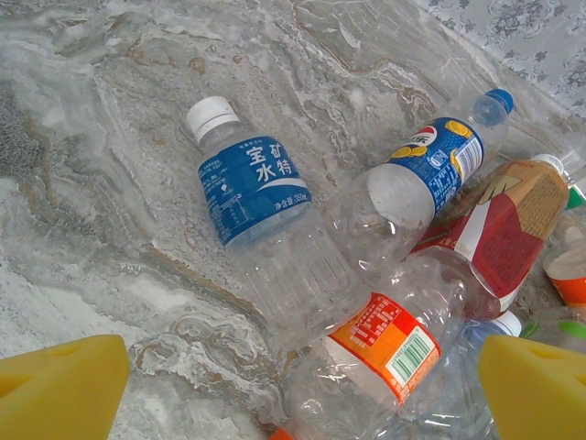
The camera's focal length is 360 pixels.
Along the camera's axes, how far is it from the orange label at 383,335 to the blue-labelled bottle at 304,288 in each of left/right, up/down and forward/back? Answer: Left by 4.5 centimeters, then up by 2.9 centimeters, then back by 0.9 centimeters.
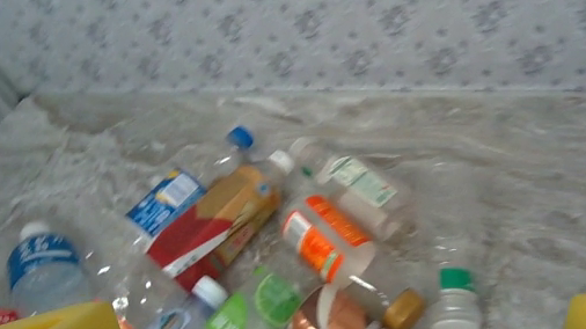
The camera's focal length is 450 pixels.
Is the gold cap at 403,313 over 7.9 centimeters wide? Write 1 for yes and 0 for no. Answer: 0
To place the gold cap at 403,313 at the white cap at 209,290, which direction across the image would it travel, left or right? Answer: Left.
